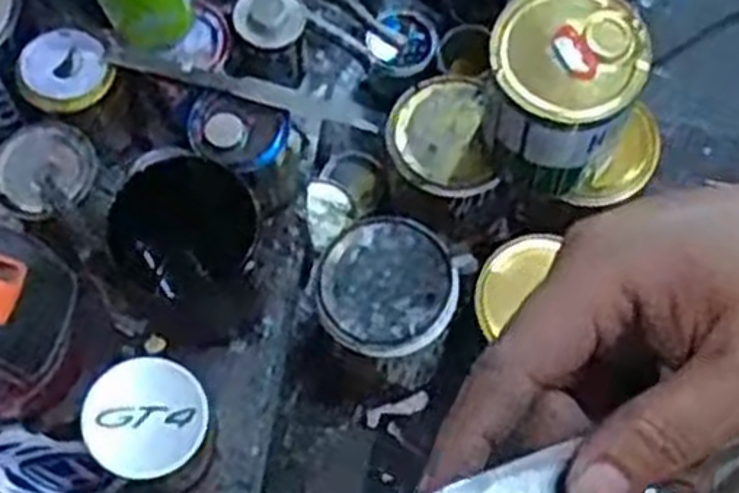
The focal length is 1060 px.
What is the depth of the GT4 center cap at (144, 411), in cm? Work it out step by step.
Endpoints: (80, 418), (209, 418)
Physical span ≈ 8.2 cm
Span in the image = 209 - 80 = 129 px
Depth = focal length · physical span / span in the image = 1060 · 8.2 / 129 = 67.4 cm
